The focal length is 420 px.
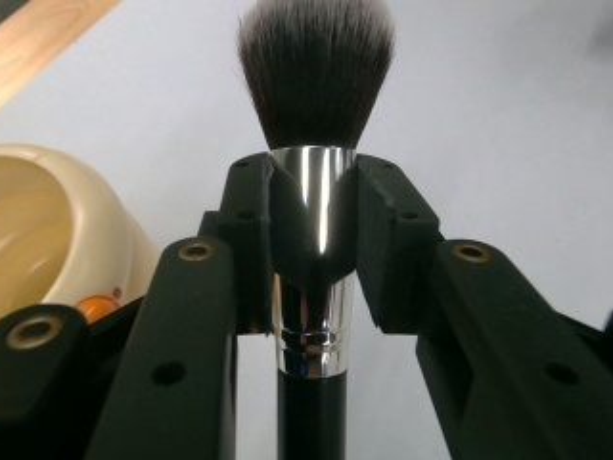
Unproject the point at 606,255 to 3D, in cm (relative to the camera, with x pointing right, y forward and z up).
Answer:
(17.5, 25.0, -1.5)

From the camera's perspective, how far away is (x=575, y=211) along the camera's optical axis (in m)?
0.262

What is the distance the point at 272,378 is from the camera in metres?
0.216

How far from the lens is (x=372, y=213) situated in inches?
3.72

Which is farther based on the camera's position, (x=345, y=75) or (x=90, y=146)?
(x=90, y=146)

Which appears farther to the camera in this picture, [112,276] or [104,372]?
[112,276]

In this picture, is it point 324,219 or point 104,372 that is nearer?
point 104,372

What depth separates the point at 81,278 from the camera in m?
0.137

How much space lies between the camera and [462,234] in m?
0.253

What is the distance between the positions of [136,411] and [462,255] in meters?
0.061

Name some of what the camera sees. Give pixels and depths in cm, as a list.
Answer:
- brush (313, 206): 10.1 cm

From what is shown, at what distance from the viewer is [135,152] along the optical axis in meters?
0.275

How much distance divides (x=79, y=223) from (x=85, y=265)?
1.6cm

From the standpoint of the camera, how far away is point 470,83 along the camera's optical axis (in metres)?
0.305

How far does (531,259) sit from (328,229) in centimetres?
19.3

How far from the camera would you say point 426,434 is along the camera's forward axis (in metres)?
0.206

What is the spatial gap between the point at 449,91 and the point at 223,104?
162 mm

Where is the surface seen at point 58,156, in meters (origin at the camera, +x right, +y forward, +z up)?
(-0.098, 0.160, 0.029)
